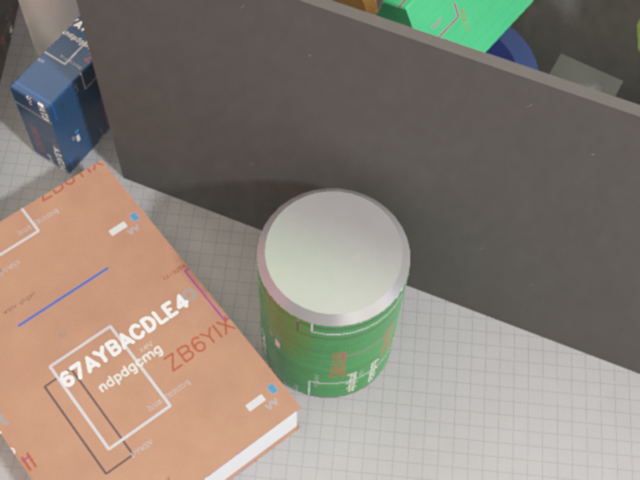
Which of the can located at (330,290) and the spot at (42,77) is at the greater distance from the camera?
spot at (42,77)
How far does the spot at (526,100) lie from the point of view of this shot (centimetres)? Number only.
44.6
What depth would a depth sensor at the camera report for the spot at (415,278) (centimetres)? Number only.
62.2
